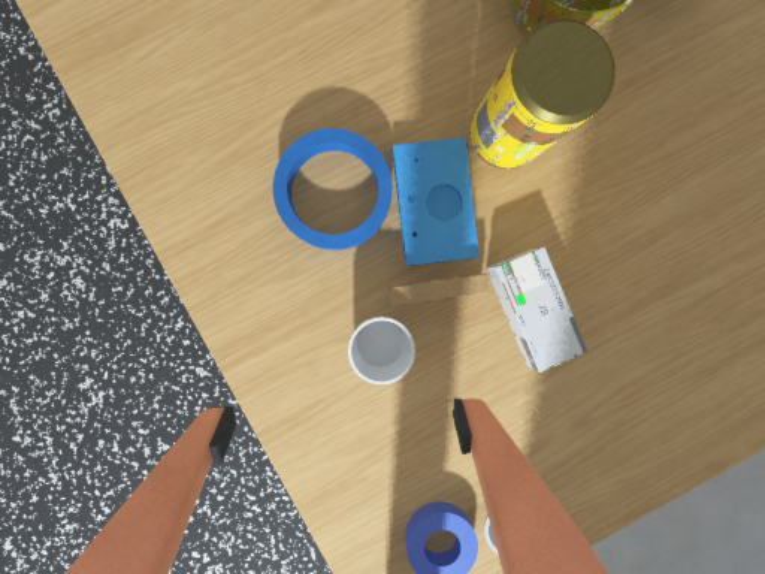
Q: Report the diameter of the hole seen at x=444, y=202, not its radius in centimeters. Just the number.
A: 3.2
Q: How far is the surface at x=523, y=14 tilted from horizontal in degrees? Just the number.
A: 78
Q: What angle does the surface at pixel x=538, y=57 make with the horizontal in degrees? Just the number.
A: 0
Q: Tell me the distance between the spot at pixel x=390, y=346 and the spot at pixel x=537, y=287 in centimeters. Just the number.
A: 13.4
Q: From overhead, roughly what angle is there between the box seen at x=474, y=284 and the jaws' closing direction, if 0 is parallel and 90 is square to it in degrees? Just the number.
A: 6
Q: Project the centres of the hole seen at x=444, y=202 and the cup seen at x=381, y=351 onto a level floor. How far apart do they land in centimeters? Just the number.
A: 13.4
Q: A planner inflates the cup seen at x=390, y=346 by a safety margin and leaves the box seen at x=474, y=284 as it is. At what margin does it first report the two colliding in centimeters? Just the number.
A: 1.0
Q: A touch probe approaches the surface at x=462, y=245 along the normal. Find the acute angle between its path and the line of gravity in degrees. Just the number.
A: 0
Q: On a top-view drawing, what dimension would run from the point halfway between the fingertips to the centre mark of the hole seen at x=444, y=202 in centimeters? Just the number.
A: 12.6
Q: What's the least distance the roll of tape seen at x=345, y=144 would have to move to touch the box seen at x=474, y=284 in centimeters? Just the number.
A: 4.5
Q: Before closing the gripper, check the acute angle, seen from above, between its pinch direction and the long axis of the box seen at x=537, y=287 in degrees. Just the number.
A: 69
